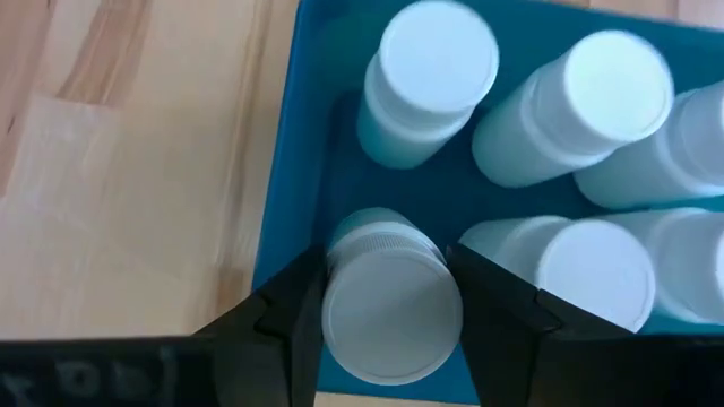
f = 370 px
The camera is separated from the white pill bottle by 0.089 metres.
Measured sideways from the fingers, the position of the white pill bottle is 0.003 metres to the left.
